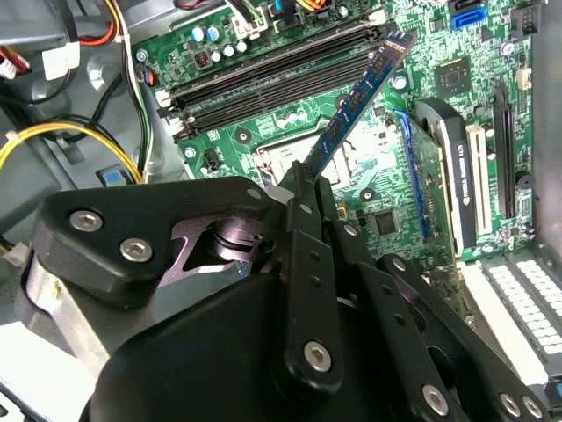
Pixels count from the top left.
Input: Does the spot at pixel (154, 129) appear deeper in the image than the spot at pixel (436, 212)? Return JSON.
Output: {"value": true}
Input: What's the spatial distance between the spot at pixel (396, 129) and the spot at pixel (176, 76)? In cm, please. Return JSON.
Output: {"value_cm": 16}
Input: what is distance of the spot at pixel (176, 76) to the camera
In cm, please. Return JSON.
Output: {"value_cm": 24}
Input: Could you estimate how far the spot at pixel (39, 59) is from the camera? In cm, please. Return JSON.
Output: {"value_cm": 21}
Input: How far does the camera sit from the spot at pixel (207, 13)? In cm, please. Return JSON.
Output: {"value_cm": 22}
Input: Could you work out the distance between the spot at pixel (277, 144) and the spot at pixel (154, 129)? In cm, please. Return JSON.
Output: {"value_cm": 10}
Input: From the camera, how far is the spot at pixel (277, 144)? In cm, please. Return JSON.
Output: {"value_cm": 25}
